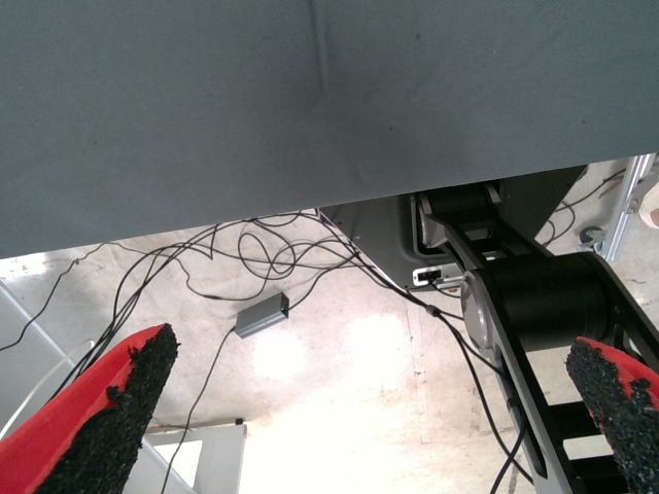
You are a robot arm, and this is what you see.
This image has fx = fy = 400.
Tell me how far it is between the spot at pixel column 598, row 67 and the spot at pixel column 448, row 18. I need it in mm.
82
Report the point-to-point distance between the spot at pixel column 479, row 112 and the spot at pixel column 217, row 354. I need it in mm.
1458
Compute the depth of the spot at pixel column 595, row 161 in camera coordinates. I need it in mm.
227
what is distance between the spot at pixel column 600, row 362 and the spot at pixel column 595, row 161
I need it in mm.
185
